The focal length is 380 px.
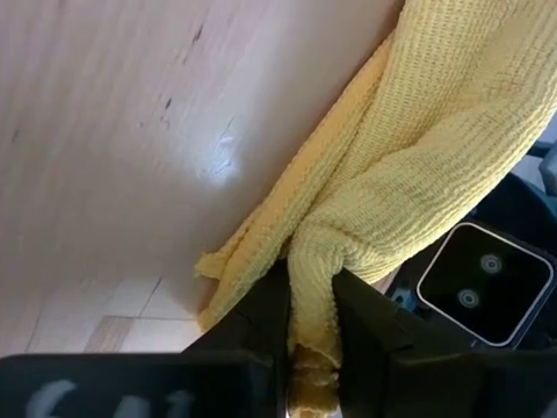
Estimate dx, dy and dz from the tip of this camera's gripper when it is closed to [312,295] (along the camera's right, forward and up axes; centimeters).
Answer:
(0.1, -2.0, -0.1)

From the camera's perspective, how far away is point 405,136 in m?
0.109

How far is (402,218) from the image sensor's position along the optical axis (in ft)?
0.333

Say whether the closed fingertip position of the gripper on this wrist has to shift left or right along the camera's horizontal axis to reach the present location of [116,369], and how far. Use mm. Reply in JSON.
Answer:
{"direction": "left", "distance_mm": 22}

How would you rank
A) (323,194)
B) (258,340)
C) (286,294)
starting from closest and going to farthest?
(258,340), (286,294), (323,194)

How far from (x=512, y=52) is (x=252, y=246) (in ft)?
0.292

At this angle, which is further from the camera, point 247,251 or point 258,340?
point 247,251

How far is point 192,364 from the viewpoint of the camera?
0.114 feet

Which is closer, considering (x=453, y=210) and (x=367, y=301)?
(x=367, y=301)

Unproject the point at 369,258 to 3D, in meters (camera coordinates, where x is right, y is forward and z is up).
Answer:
(0.024, 0.100, -0.013)

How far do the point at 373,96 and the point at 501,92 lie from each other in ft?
0.117

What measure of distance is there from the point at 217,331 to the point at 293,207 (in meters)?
0.041

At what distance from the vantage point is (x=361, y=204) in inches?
3.96

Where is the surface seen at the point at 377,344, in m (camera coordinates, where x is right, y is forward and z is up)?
(0.017, 0.063, -0.023)

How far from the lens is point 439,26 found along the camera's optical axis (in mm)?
102

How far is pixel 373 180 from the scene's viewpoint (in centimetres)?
10.3

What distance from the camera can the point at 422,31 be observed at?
101 mm

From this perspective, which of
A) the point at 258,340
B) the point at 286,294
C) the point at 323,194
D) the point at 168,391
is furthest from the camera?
the point at 323,194

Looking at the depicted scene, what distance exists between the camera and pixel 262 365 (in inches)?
1.87

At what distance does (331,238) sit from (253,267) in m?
0.021

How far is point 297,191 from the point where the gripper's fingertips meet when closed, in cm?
2.8

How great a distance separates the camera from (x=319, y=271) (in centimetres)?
9.3

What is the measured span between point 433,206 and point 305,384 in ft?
0.187

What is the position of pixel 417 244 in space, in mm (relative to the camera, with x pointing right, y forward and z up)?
(38, 105, -10)

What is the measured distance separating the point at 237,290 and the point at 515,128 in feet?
0.284
